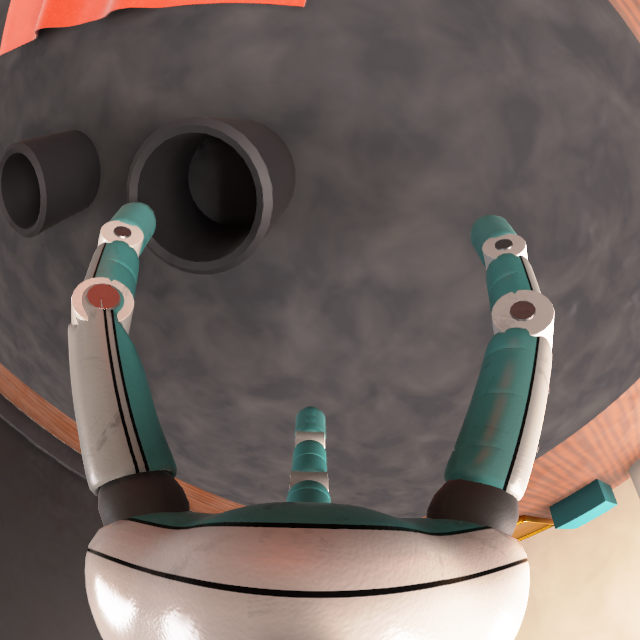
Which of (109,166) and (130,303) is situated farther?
(109,166)

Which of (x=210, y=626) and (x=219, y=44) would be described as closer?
(x=210, y=626)

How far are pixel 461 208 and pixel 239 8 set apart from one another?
16.0 cm

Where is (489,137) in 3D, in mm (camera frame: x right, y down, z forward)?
(88, -94, 122)

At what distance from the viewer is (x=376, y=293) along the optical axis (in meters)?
0.182

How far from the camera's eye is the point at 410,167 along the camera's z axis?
13.8cm

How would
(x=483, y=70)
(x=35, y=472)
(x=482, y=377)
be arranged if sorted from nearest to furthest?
1. (x=482, y=377)
2. (x=483, y=70)
3. (x=35, y=472)

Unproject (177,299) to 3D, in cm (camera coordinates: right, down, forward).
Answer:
(-9.9, -1.4, 19.7)

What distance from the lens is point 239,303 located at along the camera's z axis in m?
0.195

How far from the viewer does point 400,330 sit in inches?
7.73

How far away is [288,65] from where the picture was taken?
112 mm

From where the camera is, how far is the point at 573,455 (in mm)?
302

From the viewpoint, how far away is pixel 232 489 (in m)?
0.378

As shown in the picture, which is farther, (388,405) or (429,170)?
(388,405)

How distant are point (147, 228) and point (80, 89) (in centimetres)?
14.1

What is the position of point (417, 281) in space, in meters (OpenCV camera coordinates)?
(0.058, -0.023, 0.175)

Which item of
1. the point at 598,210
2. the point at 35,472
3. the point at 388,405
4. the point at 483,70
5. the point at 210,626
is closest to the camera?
the point at 210,626

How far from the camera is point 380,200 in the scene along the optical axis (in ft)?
0.492

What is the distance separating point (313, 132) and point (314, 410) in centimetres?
15.5

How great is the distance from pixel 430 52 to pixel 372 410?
0.250 meters

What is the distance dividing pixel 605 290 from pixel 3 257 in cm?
53.7

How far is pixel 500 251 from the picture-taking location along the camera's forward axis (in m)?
0.088

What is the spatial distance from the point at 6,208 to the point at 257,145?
0.175 metres
